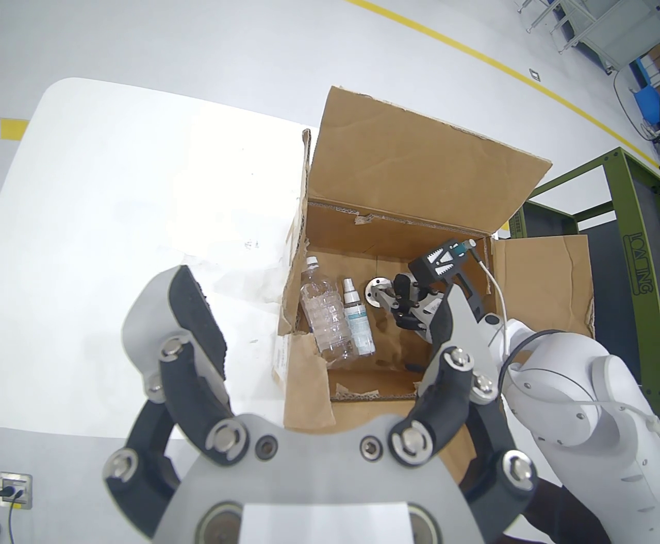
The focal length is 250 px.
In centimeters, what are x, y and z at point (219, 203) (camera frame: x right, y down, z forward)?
(-18.2, -12.8, 43.6)

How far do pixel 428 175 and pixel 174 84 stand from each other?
4.495ft

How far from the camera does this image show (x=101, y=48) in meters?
1.012

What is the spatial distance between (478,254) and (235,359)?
0.428 meters

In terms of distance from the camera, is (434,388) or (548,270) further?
(548,270)

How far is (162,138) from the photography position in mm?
427

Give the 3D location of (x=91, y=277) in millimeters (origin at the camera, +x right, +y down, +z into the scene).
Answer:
(-354, 3, 360)

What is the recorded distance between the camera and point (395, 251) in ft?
1.551

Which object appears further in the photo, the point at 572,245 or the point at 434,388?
the point at 572,245

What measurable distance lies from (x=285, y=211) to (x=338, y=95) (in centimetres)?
26.0

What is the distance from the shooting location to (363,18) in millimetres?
1532

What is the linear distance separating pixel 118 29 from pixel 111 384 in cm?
167.4

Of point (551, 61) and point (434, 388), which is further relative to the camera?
point (551, 61)

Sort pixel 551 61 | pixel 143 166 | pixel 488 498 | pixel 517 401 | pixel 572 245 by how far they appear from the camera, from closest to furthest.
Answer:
1. pixel 488 498
2. pixel 517 401
3. pixel 572 245
4. pixel 143 166
5. pixel 551 61

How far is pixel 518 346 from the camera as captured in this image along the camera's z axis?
0.268m

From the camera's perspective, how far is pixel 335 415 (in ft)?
0.854

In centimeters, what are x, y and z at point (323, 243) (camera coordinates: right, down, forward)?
(0.4, -5.7, 44.9)

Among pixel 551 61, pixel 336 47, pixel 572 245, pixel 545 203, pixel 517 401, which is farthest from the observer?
pixel 551 61

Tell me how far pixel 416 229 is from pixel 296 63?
1.466 meters

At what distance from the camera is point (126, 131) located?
0.412 m

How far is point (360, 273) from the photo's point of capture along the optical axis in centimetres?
48.2

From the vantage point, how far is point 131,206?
394mm
